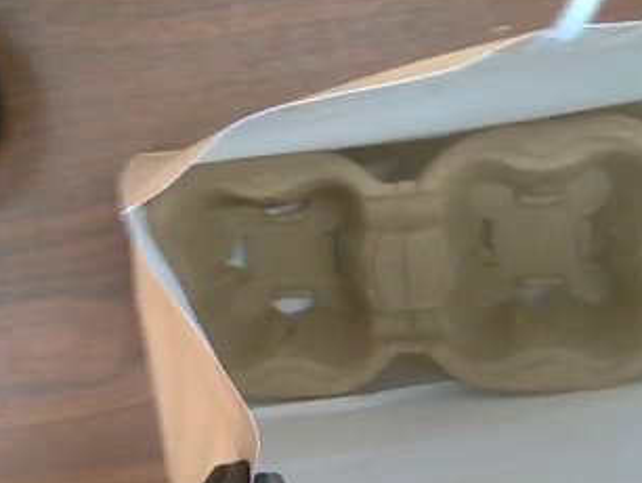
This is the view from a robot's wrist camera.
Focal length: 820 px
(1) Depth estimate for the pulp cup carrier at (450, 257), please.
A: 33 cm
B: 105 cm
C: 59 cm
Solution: A
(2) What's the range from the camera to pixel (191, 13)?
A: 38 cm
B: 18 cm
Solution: A
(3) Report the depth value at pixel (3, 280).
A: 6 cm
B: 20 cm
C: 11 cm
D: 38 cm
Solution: D
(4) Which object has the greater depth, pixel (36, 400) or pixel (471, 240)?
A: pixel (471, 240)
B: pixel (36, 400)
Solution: B
